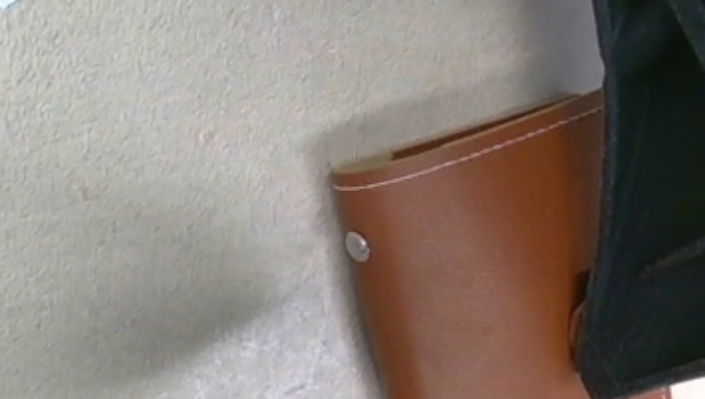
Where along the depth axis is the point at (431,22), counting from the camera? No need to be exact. Around 19 cm.
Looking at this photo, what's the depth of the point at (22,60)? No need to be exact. Roughly 15 cm.
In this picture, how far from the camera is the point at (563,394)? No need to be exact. About 20 cm.
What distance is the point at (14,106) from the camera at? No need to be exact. 15 cm.
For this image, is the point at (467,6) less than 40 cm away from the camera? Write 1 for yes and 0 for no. 1
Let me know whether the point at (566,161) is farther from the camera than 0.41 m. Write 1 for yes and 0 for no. 0
